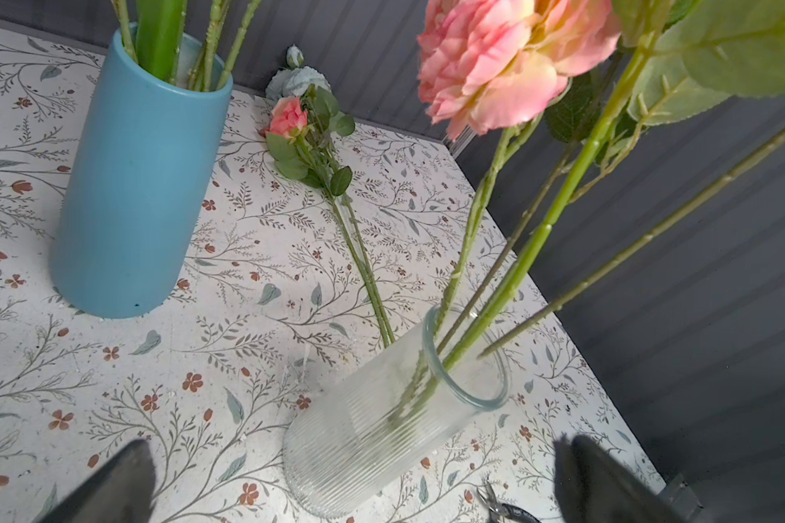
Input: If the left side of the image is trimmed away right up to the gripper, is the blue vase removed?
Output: yes
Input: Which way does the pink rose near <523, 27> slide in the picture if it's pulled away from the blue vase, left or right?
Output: right
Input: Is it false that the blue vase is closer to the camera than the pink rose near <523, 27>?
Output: yes
